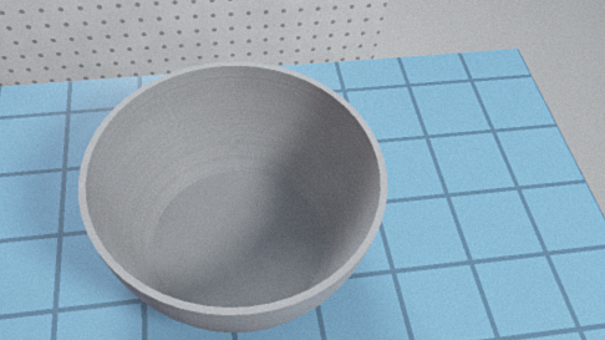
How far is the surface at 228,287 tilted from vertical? around 90°
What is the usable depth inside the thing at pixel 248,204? around 81 mm
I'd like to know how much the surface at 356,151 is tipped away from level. around 82°
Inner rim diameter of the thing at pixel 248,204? around 163 mm
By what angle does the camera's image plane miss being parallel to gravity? around 54°
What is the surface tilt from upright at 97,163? around 4°
